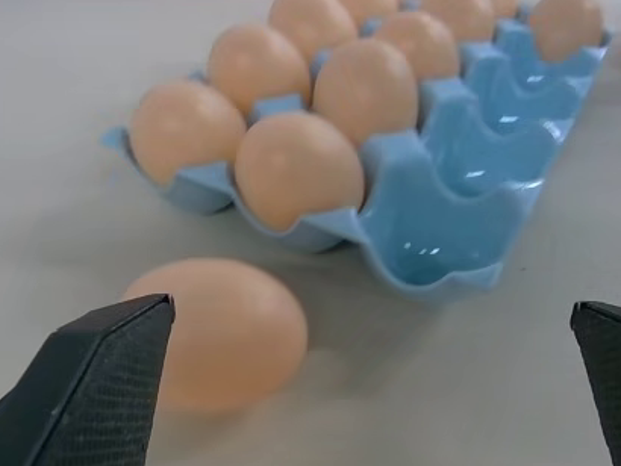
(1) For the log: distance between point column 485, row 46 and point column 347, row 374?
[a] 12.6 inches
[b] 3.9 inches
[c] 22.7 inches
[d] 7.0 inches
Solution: [d]
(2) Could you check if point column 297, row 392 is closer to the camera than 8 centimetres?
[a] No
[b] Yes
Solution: [a]
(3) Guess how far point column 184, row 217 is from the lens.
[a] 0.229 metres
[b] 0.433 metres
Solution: [a]
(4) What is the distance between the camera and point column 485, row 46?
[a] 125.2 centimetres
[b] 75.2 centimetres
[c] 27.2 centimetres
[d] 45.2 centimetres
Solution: [c]
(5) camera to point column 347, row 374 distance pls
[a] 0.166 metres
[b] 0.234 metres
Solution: [a]
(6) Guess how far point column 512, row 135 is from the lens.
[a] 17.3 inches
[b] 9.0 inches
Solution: [b]
